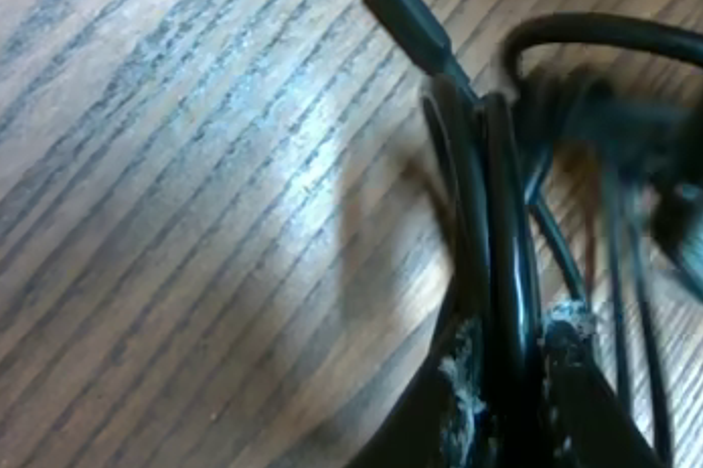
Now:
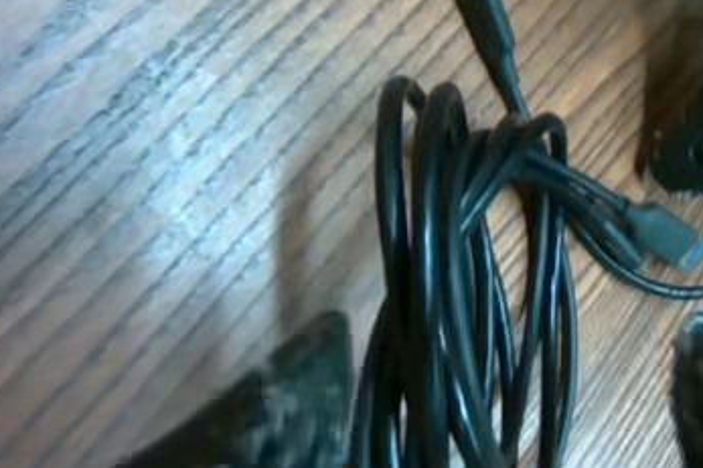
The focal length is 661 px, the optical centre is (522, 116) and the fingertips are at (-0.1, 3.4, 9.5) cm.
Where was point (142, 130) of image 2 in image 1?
[142, 119]
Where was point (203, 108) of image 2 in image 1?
[204, 90]
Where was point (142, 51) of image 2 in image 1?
[134, 35]
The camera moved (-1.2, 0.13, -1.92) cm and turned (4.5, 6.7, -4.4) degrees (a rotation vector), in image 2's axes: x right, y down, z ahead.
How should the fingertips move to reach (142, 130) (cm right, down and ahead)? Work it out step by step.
In image 1: (142, 119)
Lens distortion: small
Without the rotation = (142, 119) rotated by (-4.5, -6.7, 4.4) degrees = (29, 139)
Parallax in x = 29 - 142 = -113 px
Pixels from centre = 29 - 522 = -493 px
Depth = (focal length * move right - pixels from centre * move ahead) / parallax = (661 * (-1.2) - (-493) * (-1.92)) / (-113) = (-793.2 - 946.56) / (-113) = -1739.76 / (-113) = 15.4 cm
Right of the camera = (x - centre x) * depth / focal length = (142 - 522) * 15.4 / 661 = -8.9 cm
Down from the camera = (y - centre y) * depth / focal length = (130 - 116) * 15.4 / 661 = 0.3 cm
Offset = (right, down, depth) - fingertips = (-8.9, 0.3, 15.4) - (-0.1, 3.4, 9.5) = (-8.8, -3.1, 5.9) cm
Would the fingertips close on that exact spot? no
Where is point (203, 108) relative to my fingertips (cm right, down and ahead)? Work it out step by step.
In image 1: (204, 90)
Lens distortion: small
Without the rotation = (204, 90) rotated by (-4.5, -6.7, 4.4) degrees = (104, 113)
Parallax in x = 104 - 203 = -99 px
Pixels from centre = 104 - 522 = -418 px
Depth = (focal length * move right - pixels from centre * move ahead) / parallax = (661 * (-1.2) - (-418) * (-1.92)) / (-99) = (-793.2 - 802.56) / (-99) = -1595.76 / (-99) = 16.1 cm
Right of the camera = (x - centre x) * depth / focal length = (203 - 522) * 16.1 / 661 = -7.8 cm
Down from the camera = (y - centre y) * depth / focal length = (108 - 116) * 16.1 / 661 = -0.2 cm
Offset = (right, down, depth) - fingertips = (-7.8, -0.2, 16.1) - (-0.1, 3.4, 9.5) = (-7.7, -3.6, 6.6) cm
Would the fingertips close on that exact spot? no
